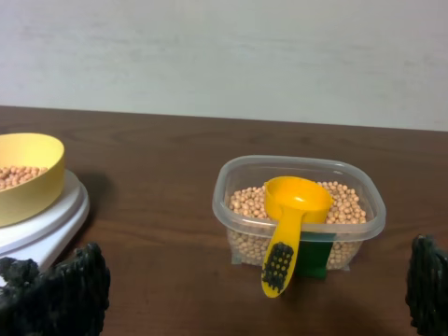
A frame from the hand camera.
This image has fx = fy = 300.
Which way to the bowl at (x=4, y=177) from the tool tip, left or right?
left
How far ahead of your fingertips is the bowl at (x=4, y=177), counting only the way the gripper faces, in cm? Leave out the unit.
21.0
